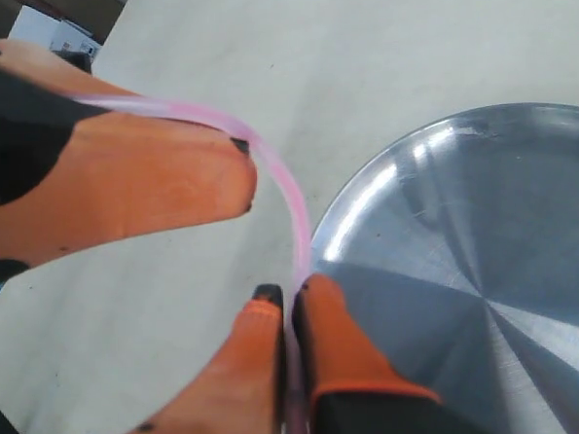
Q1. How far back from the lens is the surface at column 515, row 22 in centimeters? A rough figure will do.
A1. 39 cm

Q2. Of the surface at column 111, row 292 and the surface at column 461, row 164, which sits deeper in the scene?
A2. the surface at column 111, row 292

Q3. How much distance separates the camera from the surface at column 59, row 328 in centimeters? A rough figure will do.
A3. 62 cm

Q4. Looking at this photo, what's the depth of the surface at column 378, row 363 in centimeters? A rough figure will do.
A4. 9 cm

